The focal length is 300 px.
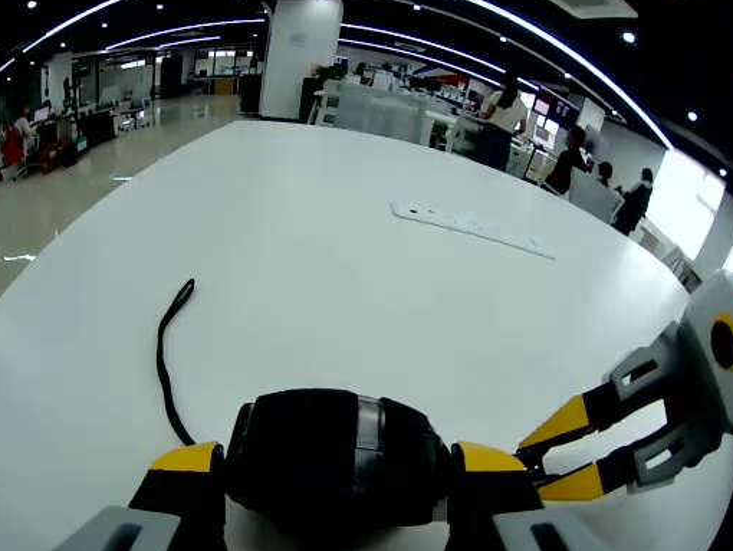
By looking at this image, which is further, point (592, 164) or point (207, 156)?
point (592, 164)

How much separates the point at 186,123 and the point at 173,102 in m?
1.493

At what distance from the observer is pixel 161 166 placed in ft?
1.445

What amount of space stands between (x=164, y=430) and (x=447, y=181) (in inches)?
25.73

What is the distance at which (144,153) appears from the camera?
2525mm

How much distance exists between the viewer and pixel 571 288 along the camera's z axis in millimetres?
389

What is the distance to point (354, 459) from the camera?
7.6 centimetres

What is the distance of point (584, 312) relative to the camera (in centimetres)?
34.5

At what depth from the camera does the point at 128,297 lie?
20.0 centimetres

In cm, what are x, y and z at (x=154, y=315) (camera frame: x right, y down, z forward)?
(-16.4, 2.7, 19.3)

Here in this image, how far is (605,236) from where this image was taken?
0.795 m

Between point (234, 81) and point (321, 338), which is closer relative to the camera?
point (321, 338)

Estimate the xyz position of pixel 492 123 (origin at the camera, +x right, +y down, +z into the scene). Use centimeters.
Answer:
(122.2, -150.1, 251.7)

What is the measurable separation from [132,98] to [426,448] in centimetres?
607.1

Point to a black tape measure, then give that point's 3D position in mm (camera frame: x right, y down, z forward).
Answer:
[332, 456], at (-9, 51, 75)

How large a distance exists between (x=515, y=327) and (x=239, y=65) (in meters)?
6.298

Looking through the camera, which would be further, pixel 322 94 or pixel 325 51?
pixel 325 51

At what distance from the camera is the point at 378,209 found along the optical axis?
42.3 centimetres
